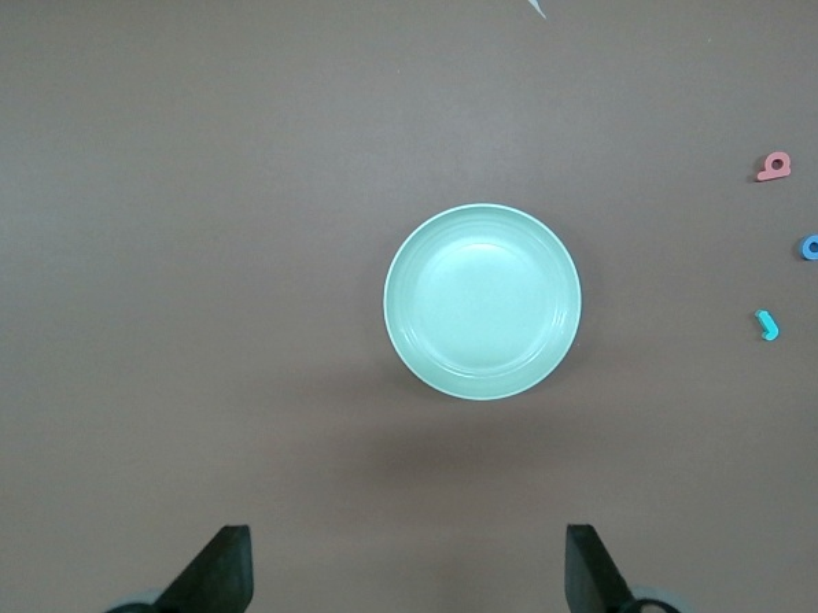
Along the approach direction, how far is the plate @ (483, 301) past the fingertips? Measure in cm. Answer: 39.4 cm
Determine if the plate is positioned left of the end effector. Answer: no
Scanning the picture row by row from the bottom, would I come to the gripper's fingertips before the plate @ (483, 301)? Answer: yes
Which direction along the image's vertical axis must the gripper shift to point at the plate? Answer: up
